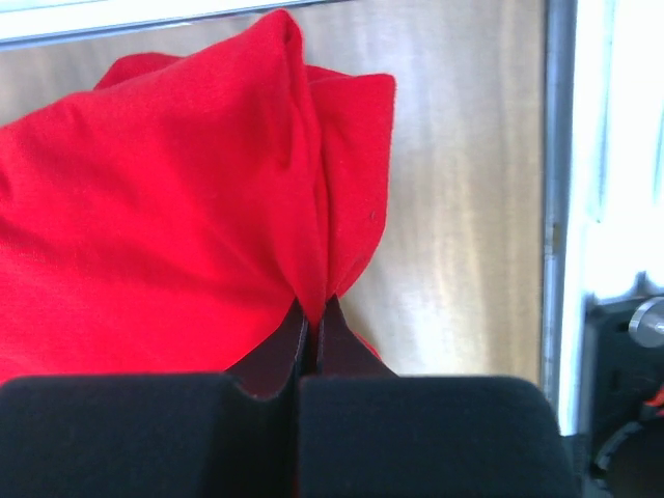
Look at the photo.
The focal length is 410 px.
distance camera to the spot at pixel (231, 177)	13.3 centimeters.
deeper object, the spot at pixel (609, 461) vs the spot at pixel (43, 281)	The spot at pixel (609, 461).
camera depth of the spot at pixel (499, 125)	18.6 centimeters.
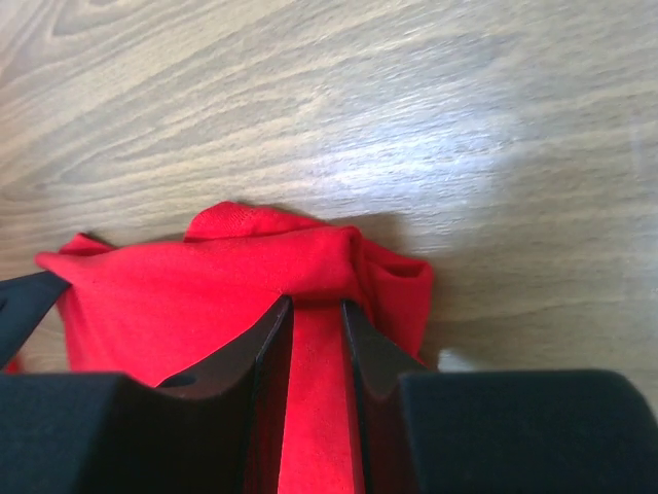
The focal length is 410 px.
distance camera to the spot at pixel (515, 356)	12.6 centimeters.
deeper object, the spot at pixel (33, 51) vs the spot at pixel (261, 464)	The spot at pixel (33, 51).
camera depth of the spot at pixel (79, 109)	22.6 centimeters.
